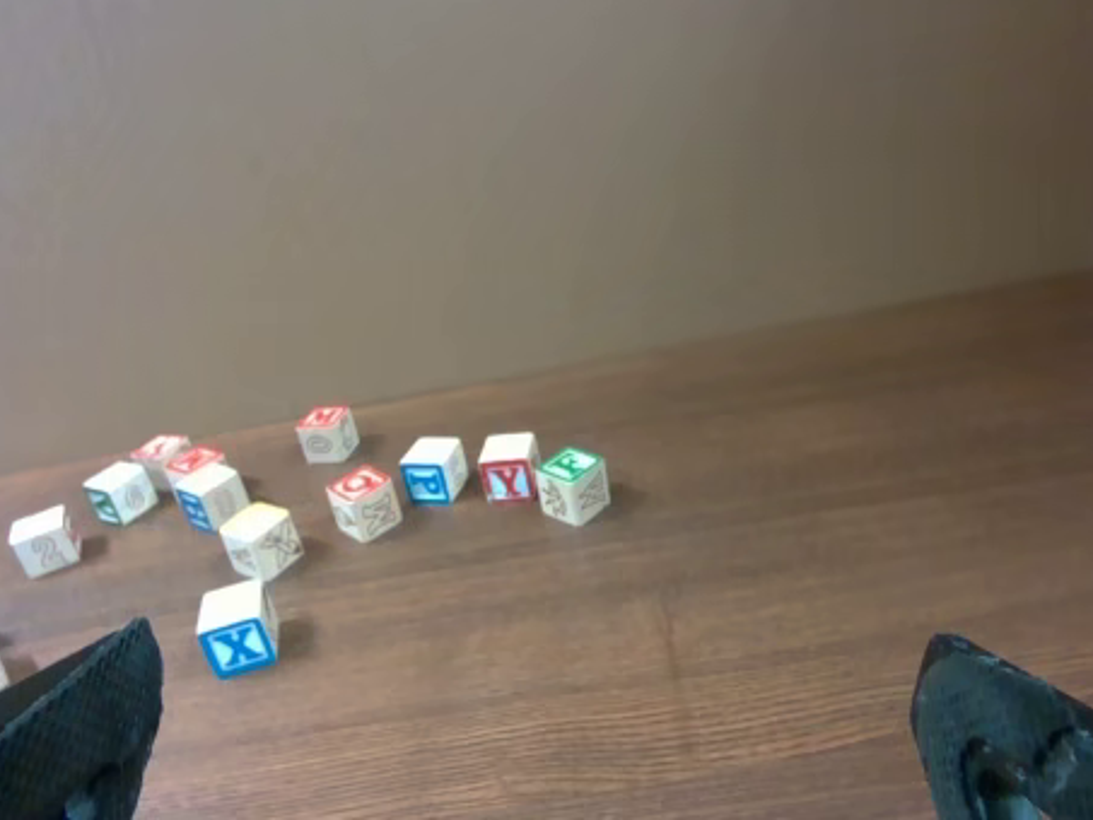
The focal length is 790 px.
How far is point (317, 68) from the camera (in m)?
0.530
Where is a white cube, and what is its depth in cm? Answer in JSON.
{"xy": [44, 541], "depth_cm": 47.9}
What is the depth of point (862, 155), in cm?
58.3
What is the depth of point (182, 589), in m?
0.448
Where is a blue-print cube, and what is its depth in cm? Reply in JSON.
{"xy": [237, 618], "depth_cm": 36.5}
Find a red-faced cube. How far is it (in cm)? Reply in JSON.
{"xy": [510, 454], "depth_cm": 46.3}
